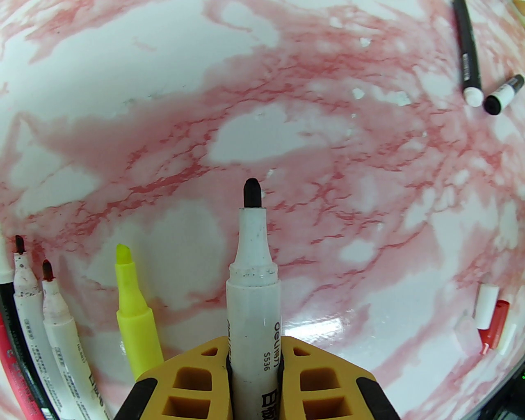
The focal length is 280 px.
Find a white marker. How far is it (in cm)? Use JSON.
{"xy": [252, 294], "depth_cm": 6.4}
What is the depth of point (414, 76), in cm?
12.6
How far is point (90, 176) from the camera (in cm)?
9.7
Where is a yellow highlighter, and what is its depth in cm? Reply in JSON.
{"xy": [133, 312], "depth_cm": 9.0}
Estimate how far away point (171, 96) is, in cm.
10.3
